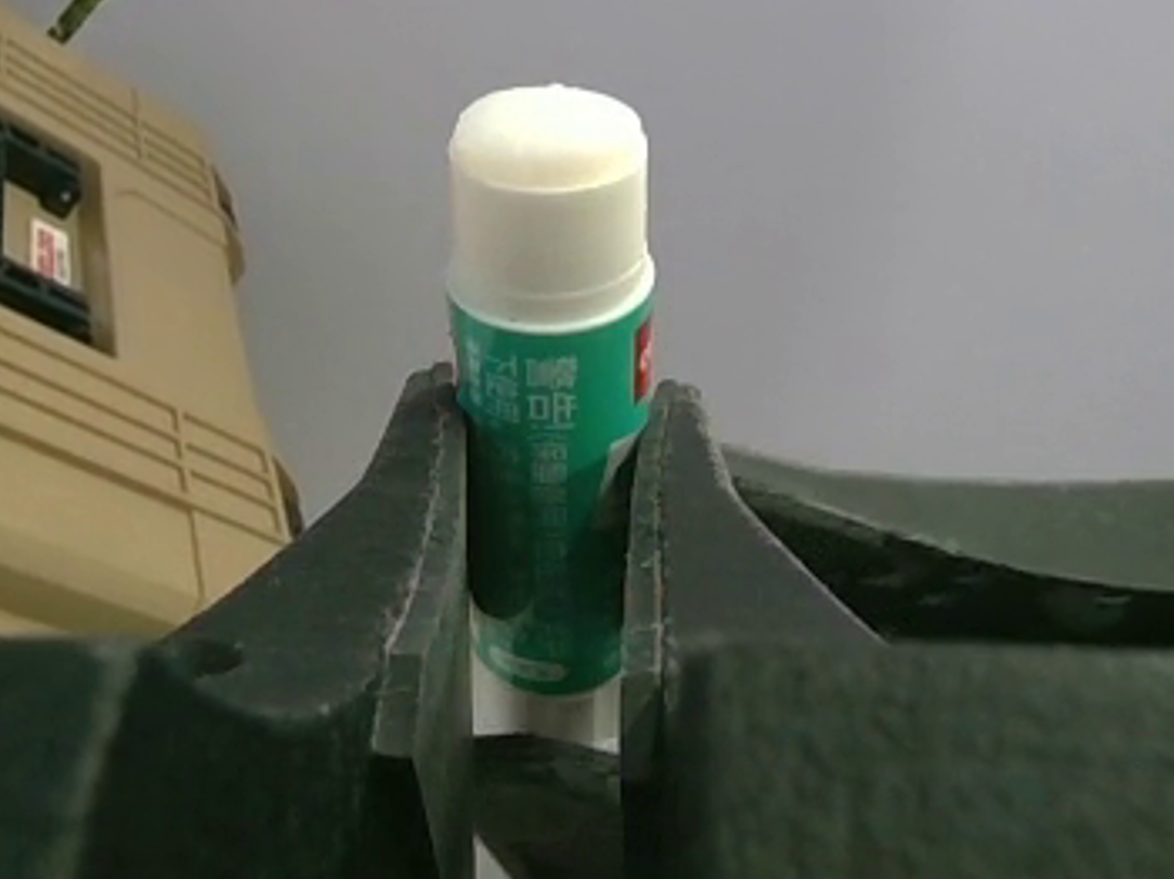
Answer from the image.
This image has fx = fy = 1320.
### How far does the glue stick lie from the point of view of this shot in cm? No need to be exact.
11 cm.

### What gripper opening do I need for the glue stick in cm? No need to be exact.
2 cm.

